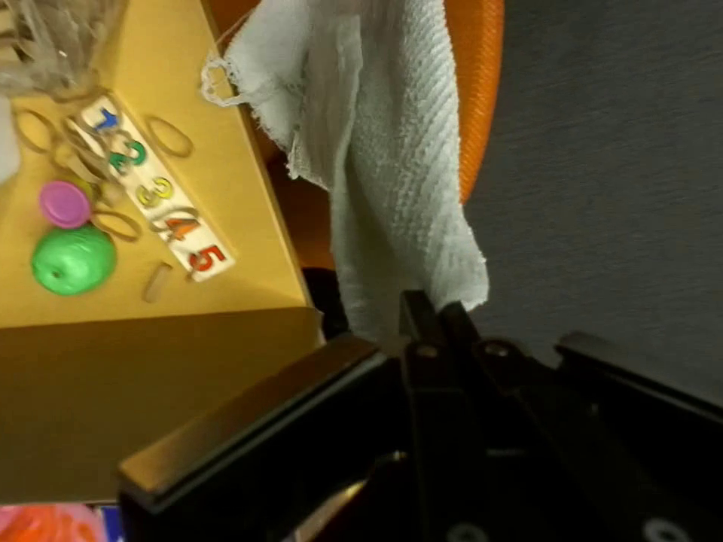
Q1. Please tell me the depth of point [715, 141] as seen from the camera.
[1] 67.3 centimeters [2] 133.2 centimeters
A1. 2

Q2. Please tell me the depth of the number board at [154, 184] as seen from the camera.
[1] 56.9 centimeters [2] 38.4 centimeters
A2. 1

Q3. Please tell me the depth of point [635, 54] as seen from the camera.
[1] 27.4 centimeters [2] 124.7 centimeters [3] 58.4 centimeters
A3. 2

